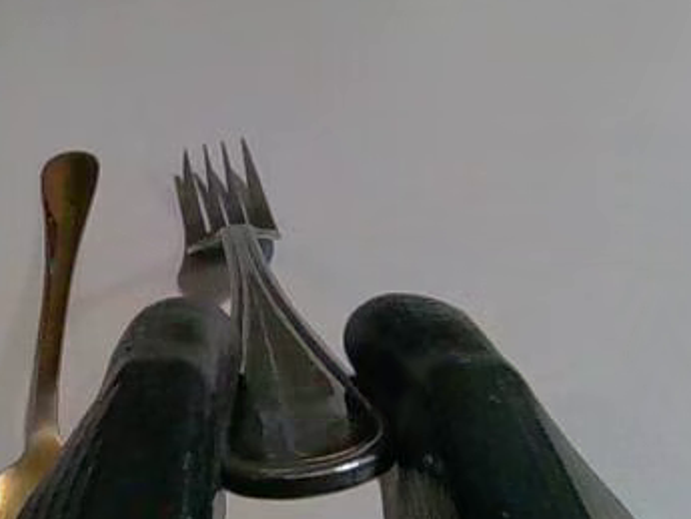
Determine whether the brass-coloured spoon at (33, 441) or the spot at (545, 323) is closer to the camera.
In the comparison between the brass-coloured spoon at (33, 441) and the spot at (545, 323), the closer to the camera is the brass-coloured spoon at (33, 441).
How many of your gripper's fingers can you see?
Two fingers
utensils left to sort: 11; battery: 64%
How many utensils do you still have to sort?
11 utensils
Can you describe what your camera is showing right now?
Two dark gripper fingers are around a silver fork, with its tines pointing away from the camera. To the left is a gold-coloured utensil, partly cut off by the edge of the photo. The background is a plain, pale grey surface.
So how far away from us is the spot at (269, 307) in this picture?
Relative to the camera, the spot at (269, 307) sits at a depth of 11.6 cm.
